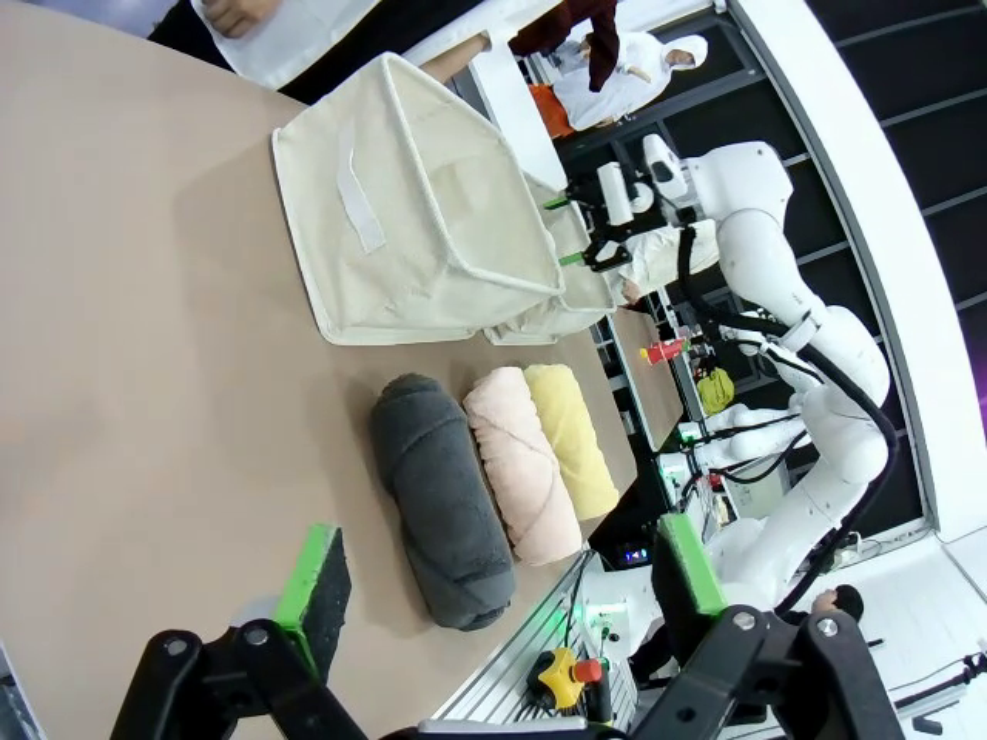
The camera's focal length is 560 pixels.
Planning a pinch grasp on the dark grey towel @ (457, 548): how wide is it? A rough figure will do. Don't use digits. Seventy millimetres.
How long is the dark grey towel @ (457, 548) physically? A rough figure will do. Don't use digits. Two hundred eleven millimetres.
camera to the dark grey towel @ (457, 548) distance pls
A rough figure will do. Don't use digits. Four hundred fourteen millimetres.
